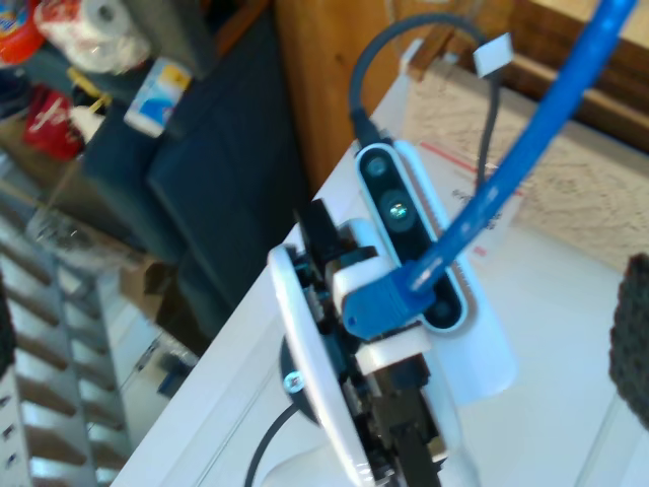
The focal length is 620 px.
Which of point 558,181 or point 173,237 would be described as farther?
point 173,237

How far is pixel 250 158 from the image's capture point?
233.6cm

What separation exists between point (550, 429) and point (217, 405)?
681 mm

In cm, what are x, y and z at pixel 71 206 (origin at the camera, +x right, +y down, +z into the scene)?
(-117.8, -15.7, 281.3)

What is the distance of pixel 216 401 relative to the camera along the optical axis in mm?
1318

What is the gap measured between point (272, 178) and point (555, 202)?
1.379 metres

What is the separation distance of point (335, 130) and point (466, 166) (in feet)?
3.614

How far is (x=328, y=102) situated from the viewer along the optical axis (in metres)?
2.429

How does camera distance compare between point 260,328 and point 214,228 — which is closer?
point 260,328

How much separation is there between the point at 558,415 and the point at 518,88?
80.7cm

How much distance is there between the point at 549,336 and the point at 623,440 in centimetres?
24.4

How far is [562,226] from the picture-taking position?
146.6 cm

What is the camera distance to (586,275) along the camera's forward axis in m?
1.418

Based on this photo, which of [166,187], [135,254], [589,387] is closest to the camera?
[589,387]

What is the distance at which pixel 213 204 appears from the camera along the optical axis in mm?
2186

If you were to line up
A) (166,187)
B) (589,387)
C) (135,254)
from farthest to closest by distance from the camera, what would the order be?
(135,254), (166,187), (589,387)

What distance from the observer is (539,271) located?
1.430 meters

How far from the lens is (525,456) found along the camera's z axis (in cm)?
121.6

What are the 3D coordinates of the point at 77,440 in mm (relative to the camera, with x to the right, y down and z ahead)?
(-1226, 962, 3002)

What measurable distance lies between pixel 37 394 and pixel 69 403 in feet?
0.874

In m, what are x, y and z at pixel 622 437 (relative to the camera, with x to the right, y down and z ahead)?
(0.568, 0.385, 1.218)

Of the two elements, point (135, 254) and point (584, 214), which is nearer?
point (584, 214)

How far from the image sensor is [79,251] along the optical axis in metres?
2.841
